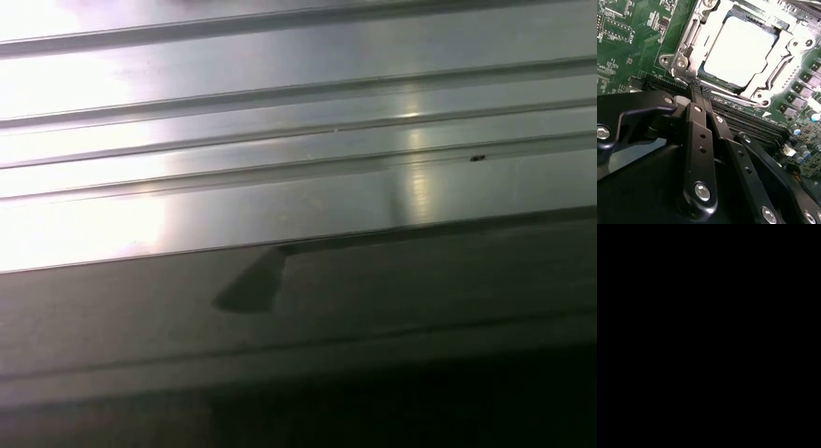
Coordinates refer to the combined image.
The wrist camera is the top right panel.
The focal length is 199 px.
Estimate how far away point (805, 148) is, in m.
0.194
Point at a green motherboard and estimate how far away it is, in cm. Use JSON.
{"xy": [622, 45], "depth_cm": 14.9}
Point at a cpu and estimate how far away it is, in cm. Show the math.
Position in the image: (741, 52)
Opposite edges: (726, 81), (755, 24)
Span in the image = √((755 − 726)² + (81 − 24)²) = 64 px
True span ≈ 4.4 cm
Depth = focal length × true span / span in the image = 199 × 4.4 / 64 = 13.7 cm
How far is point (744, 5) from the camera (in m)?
0.132
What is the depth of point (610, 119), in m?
0.078
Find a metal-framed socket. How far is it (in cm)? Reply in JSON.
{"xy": [686, 55], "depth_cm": 14.8}
